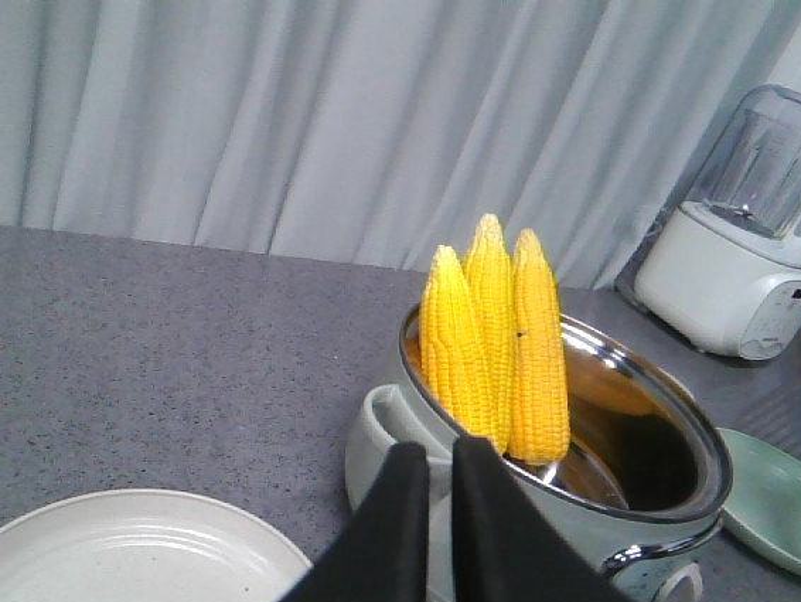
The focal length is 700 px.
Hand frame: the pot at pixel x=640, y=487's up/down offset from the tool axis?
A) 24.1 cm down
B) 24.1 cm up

A) 24.1 cm down

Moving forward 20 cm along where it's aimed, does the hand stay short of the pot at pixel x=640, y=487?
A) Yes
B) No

A) Yes

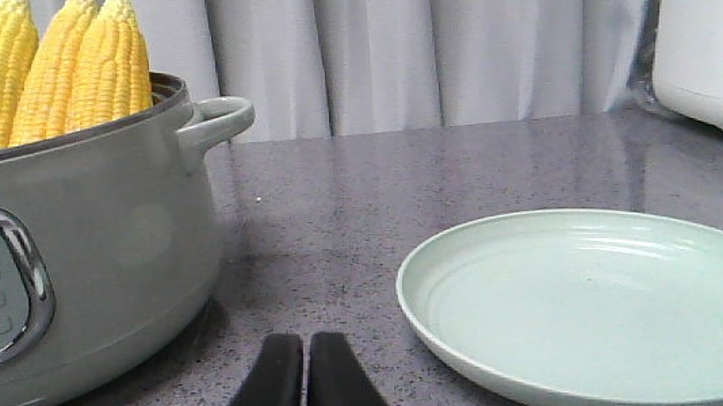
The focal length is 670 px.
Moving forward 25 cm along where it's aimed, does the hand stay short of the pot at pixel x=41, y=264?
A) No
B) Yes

A) No

